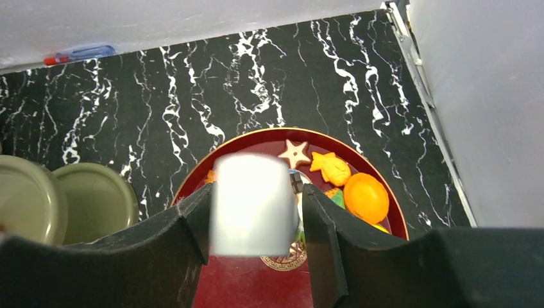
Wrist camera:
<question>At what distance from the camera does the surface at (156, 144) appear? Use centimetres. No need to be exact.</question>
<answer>approx. 41 cm</answer>
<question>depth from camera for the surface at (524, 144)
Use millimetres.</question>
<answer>approx. 303 mm</answer>
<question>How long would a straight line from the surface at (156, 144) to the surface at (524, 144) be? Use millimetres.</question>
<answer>approx. 464 mm</answer>
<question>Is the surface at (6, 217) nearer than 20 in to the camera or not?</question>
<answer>yep</answer>
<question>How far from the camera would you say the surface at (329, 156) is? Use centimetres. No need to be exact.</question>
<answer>approx. 38 cm</answer>
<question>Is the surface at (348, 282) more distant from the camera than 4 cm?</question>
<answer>yep</answer>
